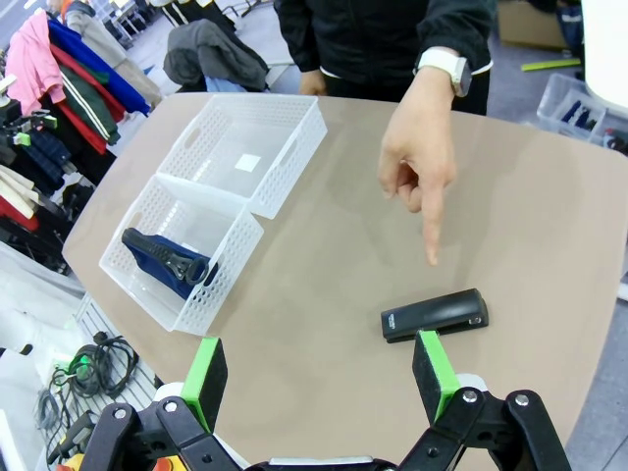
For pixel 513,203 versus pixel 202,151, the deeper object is pixel 202,151.
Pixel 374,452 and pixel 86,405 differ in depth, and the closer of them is pixel 374,452.
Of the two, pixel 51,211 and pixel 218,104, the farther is pixel 51,211.
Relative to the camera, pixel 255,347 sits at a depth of 472 mm.
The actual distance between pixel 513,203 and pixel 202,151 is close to 600 mm.
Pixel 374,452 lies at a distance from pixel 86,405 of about 780 mm.
